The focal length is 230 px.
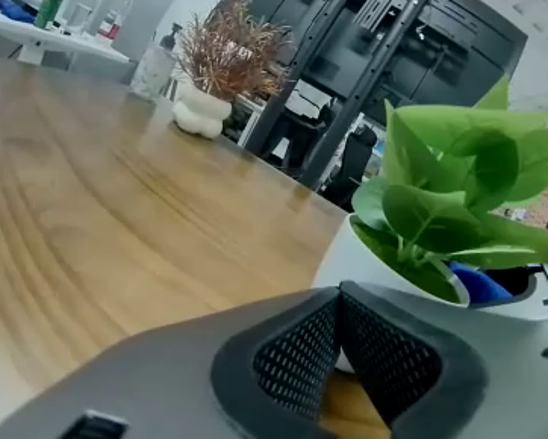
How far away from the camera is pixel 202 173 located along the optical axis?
1.006 feet

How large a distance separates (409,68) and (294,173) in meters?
1.32

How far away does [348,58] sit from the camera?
0.59 meters

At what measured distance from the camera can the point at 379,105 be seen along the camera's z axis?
61.3 cm

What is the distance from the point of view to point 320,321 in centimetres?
9.6

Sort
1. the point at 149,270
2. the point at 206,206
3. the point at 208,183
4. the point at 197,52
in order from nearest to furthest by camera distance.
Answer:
1. the point at 149,270
2. the point at 206,206
3. the point at 208,183
4. the point at 197,52

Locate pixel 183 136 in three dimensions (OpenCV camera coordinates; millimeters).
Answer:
(-163, -138, 390)

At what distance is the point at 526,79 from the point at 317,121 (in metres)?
2.88

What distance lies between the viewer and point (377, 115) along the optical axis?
0.62 meters

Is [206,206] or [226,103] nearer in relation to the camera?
[206,206]

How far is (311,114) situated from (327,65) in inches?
37.18

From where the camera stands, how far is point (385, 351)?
77mm

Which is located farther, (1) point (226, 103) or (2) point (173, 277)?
(1) point (226, 103)

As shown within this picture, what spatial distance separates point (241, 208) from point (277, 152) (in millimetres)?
1565

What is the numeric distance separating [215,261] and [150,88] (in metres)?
0.44

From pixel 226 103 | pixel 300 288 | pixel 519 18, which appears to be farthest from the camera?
pixel 519 18

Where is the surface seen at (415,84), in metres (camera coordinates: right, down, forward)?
(0.448, -0.441, 0.564)

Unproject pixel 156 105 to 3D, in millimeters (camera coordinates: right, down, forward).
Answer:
(-273, -239, 467)

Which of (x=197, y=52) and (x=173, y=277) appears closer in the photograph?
(x=173, y=277)

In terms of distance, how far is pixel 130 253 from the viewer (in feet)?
0.49

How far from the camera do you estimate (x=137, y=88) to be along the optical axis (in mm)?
420

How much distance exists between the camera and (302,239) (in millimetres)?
283

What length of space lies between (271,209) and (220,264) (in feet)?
0.48
